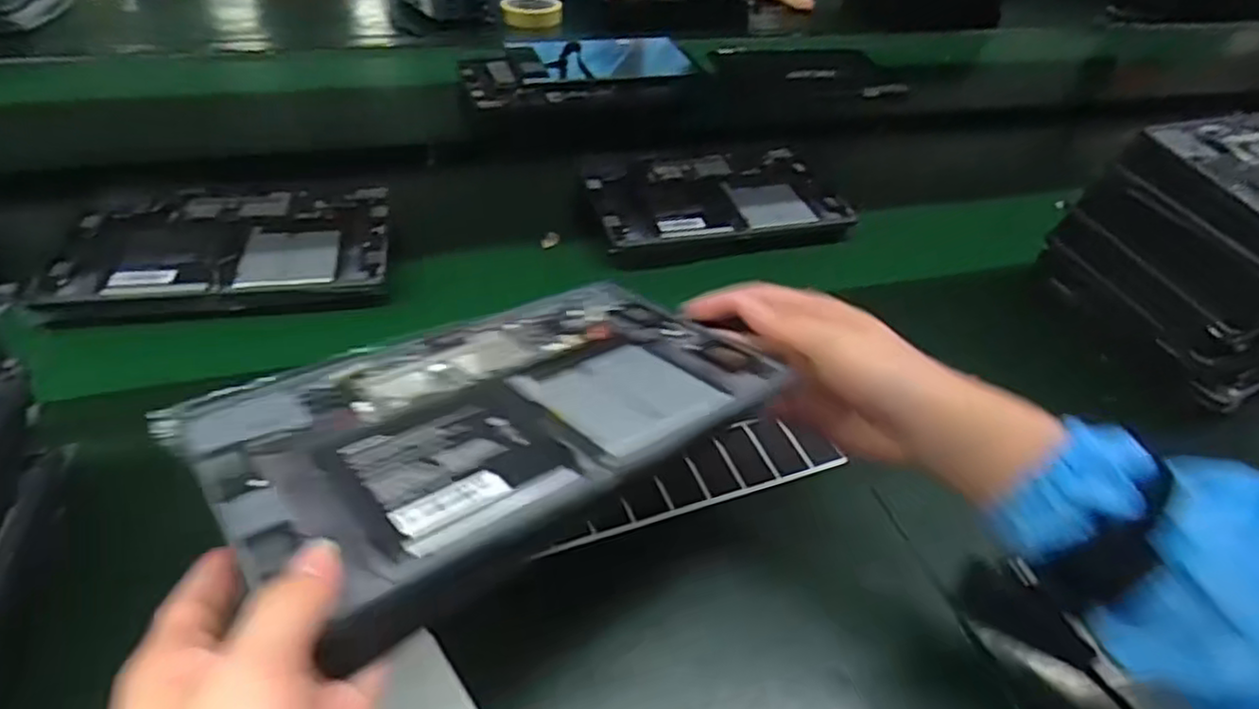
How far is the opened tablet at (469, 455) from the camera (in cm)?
34.3
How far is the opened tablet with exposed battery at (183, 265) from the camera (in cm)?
58.9
